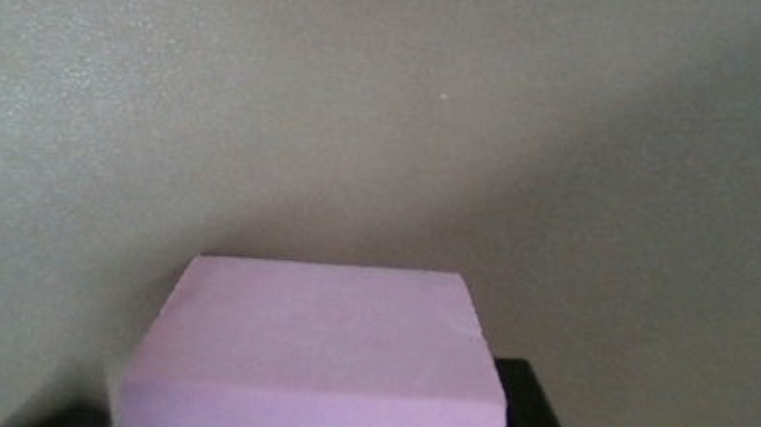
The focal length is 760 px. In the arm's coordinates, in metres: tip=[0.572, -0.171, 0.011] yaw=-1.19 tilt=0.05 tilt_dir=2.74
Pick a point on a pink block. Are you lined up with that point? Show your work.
Pink block: pixel (303, 424)
Going straight down, the gripper lands at: (299, 405)
Gap right in the image ≈ 0.006 m
Gap up in the image ≈ 0.019 m (as if seen from straight overhead; perspective puts the point's pixel below the landing spot)
Image right, in the arm's axes = (cos(yaw), sin(yaw)) = (cos(-1.19), sin(-1.19)) = (0.372, -0.928)
Image up, in the arm's axes = (-sin(yaw), cos(yaw)) = (0.928, 0.372)
Move = gap right · image right + gap up · image up = 0.006 · (0.372, -0.928) + 0.019 · (0.928, 0.372) = (0.020, 0.001) m
Goal = tip + move = (0.572, -0.171) + (0.020, 0.001) = (0.592, -0.170) m
Distance to move = √(0.020² + 0.001²) = 0.02002 m
Lined up (within 0.02 m)? 0.02002 ≥ 0.02, so no
